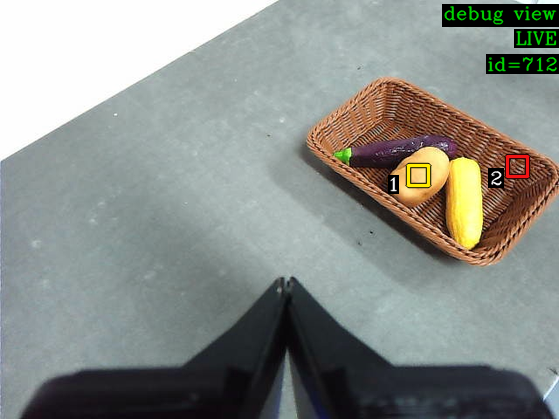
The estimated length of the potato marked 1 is 0.086 m.
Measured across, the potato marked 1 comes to 0.059 m.
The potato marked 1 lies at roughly 0.503 m from the camera.
